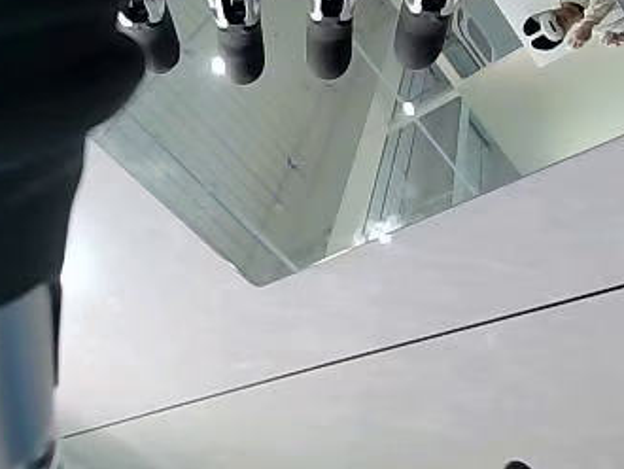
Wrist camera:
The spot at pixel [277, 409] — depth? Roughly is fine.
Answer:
123 centimetres
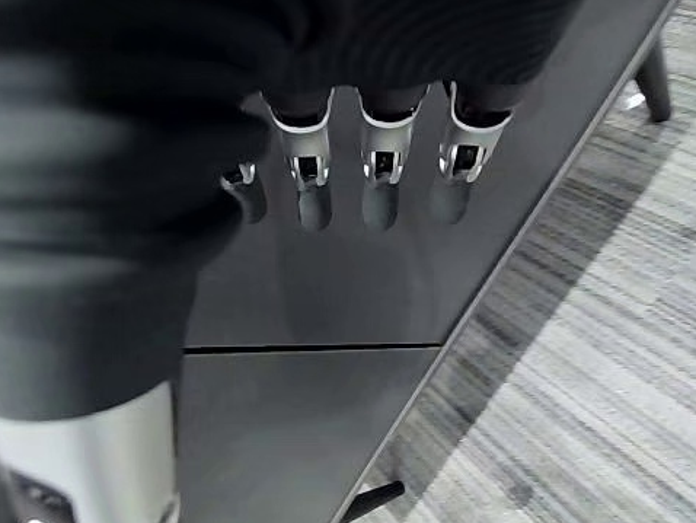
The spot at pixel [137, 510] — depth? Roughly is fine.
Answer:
7 centimetres
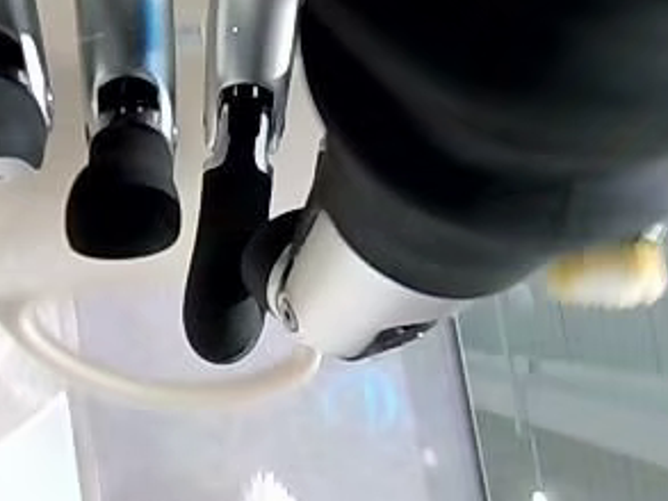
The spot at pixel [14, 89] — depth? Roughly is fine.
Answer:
11 centimetres
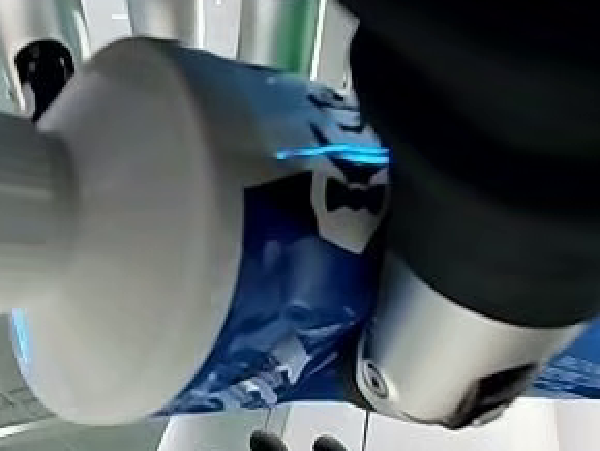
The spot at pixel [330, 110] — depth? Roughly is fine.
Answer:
9 centimetres
